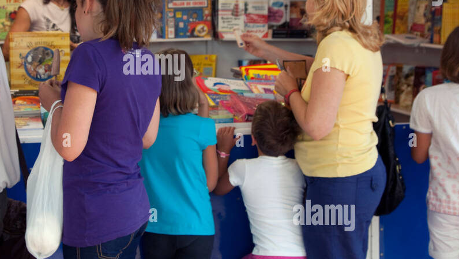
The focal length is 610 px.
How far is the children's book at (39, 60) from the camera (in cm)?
257.4
